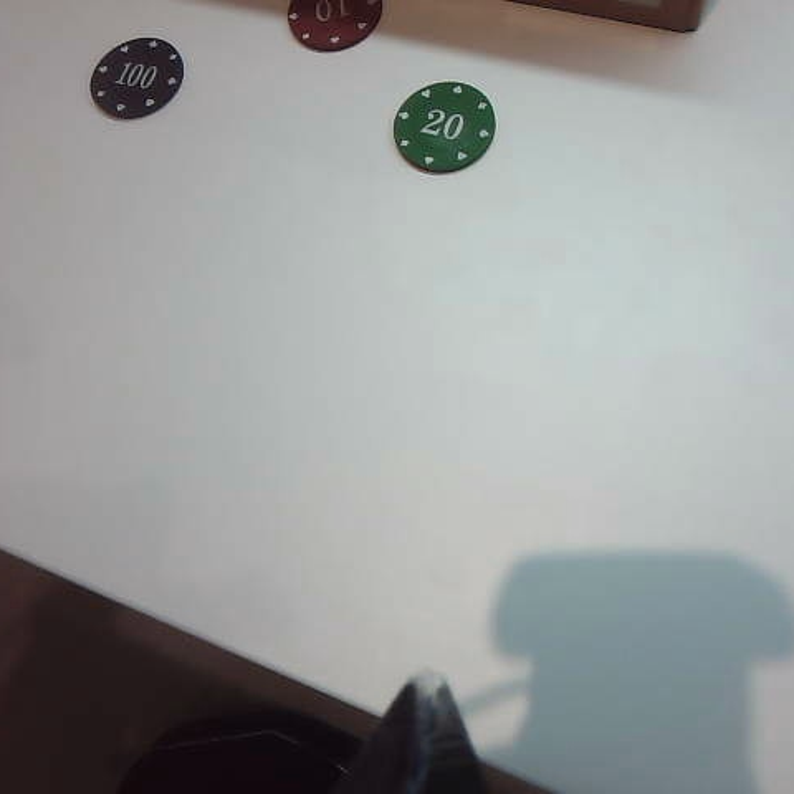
**Question:** What translation of the gripper, in its own frame, lands the fingertips on the red chip seen at 330,25 (inches)?
**Answer:** left 2.5 inches / up 1.9 inches / forward 10.8 inches

